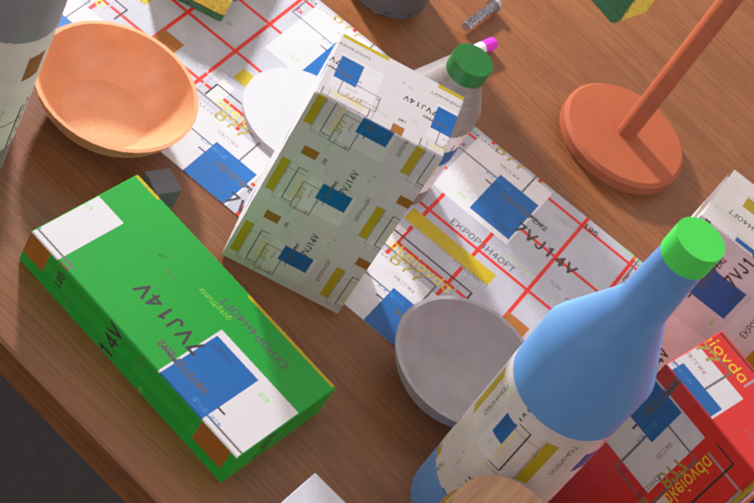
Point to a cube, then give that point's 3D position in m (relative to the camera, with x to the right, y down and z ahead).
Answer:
[163,185], at (-0.144, -0.044, 1.229)

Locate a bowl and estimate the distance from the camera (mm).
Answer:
[452, 353], 1264 mm

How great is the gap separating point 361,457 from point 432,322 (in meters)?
0.120

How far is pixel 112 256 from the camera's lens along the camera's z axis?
1160 mm

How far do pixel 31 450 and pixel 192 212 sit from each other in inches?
36.86

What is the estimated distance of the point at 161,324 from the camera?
1144 millimetres

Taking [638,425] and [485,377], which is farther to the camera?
[485,377]

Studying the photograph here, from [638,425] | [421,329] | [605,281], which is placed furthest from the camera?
[605,281]

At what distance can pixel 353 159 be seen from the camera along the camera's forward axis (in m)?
1.144

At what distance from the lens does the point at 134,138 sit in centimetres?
126.4

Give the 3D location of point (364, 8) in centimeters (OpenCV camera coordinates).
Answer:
(-1.0, -19.4, 145.0)

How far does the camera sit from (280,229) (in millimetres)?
1206

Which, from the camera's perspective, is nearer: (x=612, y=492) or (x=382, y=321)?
(x=612, y=492)

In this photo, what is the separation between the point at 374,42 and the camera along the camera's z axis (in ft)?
4.693

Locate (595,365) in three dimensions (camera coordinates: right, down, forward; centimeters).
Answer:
(12.4, 6.5, 102.8)

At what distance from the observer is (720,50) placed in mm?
1608

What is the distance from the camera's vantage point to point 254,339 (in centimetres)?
116.6

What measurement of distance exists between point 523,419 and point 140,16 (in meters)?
0.465

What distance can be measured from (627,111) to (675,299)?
19.95 inches
